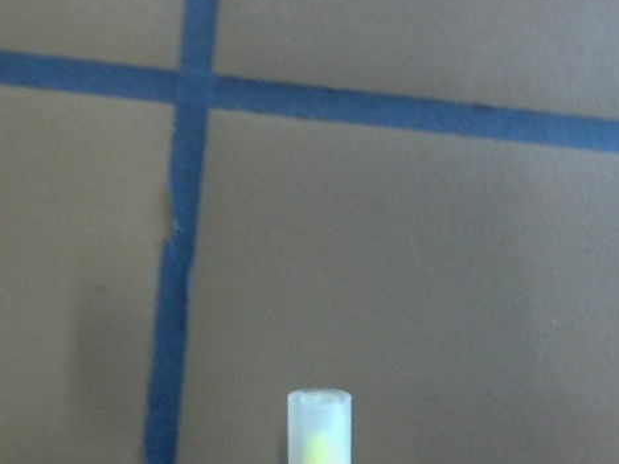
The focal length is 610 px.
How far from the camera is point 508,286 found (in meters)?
0.19

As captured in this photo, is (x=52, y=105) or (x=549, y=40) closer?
(x=52, y=105)

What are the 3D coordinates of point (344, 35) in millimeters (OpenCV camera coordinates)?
(11, -61, 189)

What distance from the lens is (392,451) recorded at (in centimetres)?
18.7

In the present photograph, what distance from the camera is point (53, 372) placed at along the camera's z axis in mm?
175

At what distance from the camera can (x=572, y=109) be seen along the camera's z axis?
0.20 m

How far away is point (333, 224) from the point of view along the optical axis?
7.37 inches

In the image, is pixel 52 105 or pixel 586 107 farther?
pixel 586 107

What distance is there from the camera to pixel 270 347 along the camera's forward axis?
7.22 inches

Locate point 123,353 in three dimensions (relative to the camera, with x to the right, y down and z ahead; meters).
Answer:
(-0.055, 0.036, 0.178)

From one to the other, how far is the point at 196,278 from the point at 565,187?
0.12 m

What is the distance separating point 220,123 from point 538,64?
0.335 ft

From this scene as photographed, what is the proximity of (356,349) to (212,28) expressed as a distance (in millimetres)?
107

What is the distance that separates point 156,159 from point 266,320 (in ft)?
0.19

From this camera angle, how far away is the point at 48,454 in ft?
0.57

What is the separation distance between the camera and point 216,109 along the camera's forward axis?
7.21 inches

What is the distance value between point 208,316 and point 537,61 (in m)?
0.13

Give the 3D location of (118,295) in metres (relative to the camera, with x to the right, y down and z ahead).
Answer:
(-0.057, 0.019, 0.178)

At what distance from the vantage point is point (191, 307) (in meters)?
0.18

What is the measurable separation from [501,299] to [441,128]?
0.06 meters
